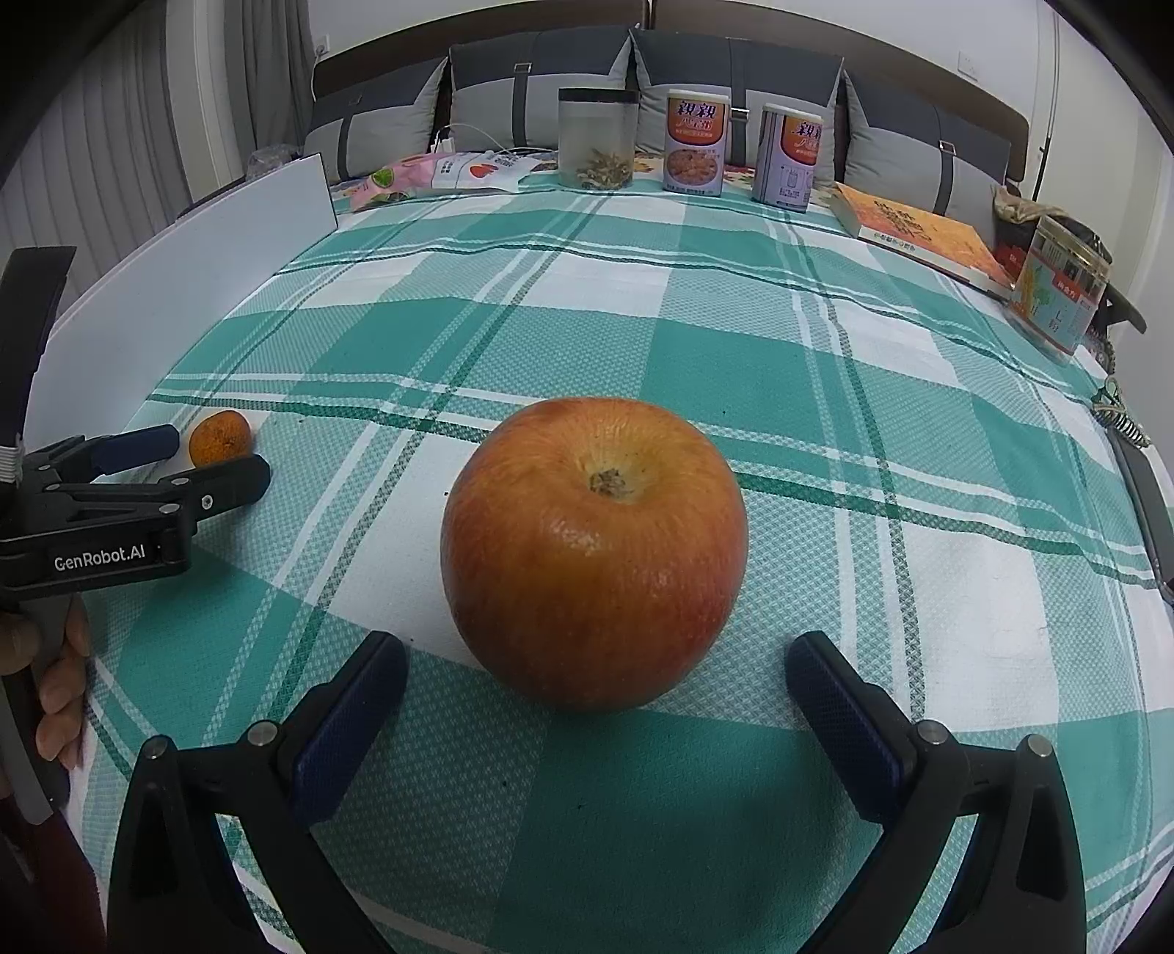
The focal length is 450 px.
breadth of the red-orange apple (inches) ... 2.3
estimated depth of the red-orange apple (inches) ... 2.8
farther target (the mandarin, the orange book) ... orange book
